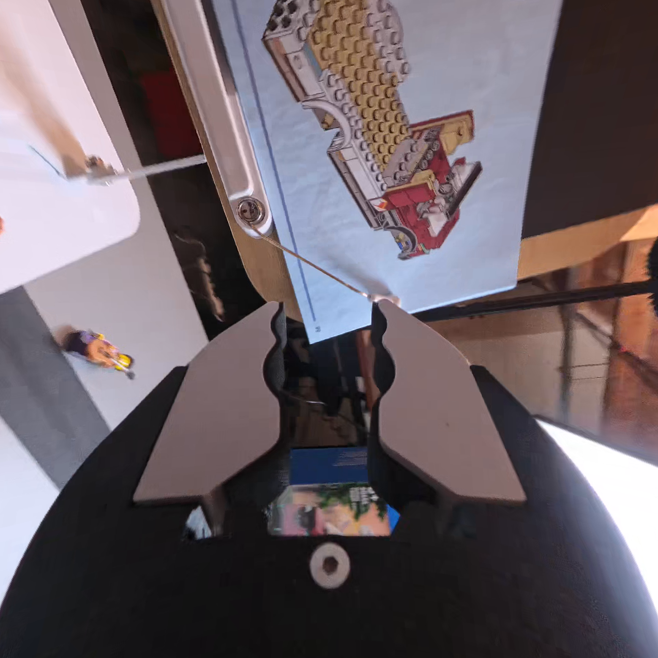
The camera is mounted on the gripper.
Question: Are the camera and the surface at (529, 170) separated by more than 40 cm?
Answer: No

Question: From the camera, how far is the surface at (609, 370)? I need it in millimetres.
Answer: ~3738 mm

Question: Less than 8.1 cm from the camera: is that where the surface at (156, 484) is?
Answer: Yes

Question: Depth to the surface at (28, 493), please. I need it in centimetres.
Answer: ~19 cm

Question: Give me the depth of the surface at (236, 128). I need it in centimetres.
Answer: ~13 cm

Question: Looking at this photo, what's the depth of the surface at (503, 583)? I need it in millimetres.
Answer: ~48 mm

